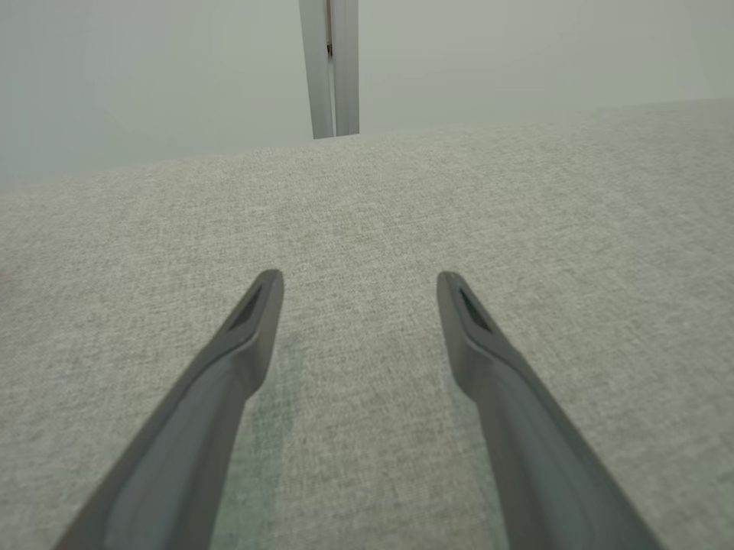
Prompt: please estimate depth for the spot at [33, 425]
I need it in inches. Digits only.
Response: 4

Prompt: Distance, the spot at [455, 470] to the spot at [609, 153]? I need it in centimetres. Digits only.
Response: 21

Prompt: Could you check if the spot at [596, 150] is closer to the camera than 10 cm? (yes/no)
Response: No

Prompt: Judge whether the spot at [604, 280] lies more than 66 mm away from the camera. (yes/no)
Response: Yes

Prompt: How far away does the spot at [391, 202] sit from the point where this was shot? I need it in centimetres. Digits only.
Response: 18

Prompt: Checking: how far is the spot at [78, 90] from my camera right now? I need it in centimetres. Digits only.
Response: 44

